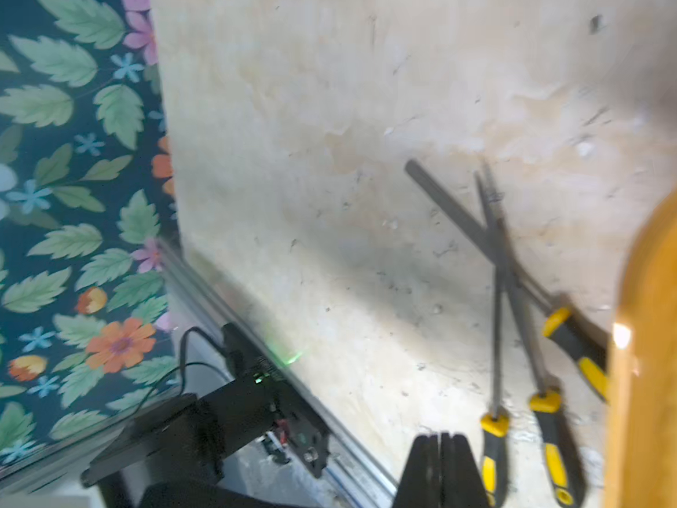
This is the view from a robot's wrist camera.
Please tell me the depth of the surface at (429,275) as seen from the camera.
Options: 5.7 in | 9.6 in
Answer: 9.6 in
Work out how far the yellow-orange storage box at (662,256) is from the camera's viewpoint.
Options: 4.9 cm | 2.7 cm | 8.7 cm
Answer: 8.7 cm
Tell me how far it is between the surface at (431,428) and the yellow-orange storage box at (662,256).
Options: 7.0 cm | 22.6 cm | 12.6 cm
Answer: 22.6 cm
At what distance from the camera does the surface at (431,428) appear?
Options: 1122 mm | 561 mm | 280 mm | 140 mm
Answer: 280 mm
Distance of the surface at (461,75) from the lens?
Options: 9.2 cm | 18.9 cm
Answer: 18.9 cm
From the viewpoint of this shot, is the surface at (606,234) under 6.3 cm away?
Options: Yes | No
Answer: No
